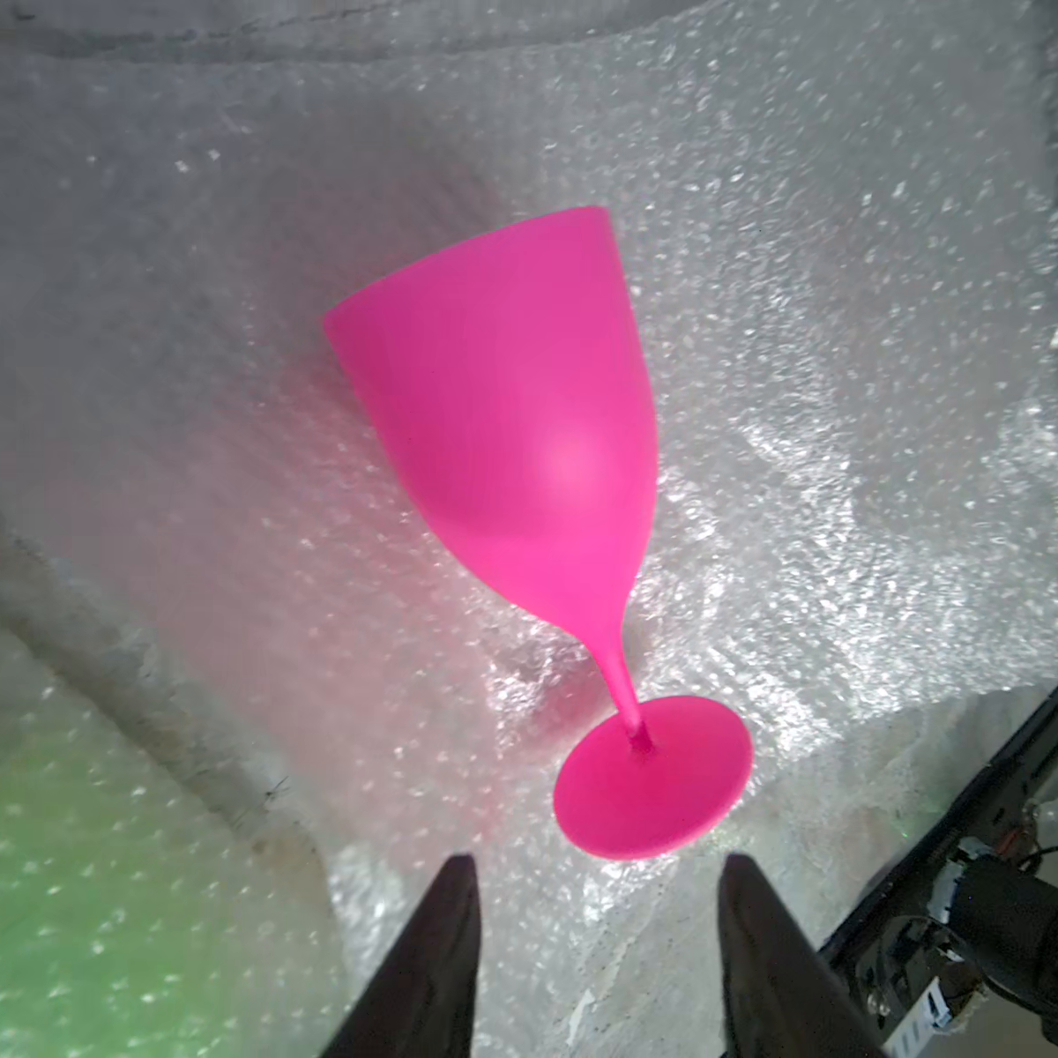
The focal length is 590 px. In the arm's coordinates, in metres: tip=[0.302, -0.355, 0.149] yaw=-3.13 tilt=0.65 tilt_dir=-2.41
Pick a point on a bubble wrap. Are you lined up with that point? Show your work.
Bubble wrap: at (70, 233)
Going straight down, the gripper lands at: (413, 667)
Gap right in the image ≈ -0.089 m
Gap up in the image ≈ 0.124 m
Image right, in the arm's axes = (cos(yaw), sin(yaw)) = (cos(-3.13), sin(-3.13)) = (-1.000, -0.012)
Image up, in the arm's axes = (-sin(yaw), cos(yaw)) = (0.012, -1.000)
Move = gap right × image right + gap up × image up = -0.089 × (-1.000, -0.012) + 0.124 × (0.012, -1.000) = (0.090, -0.123) m
Goal = tip + move = (0.302, -0.355) + (0.090, -0.123) = (0.392, -0.478) m
Length of the move = √(0.090² + (-0.123)²) = 0.152 m
Lined up (within 0.02 m)? 0.152 ≥ 0.02, so no
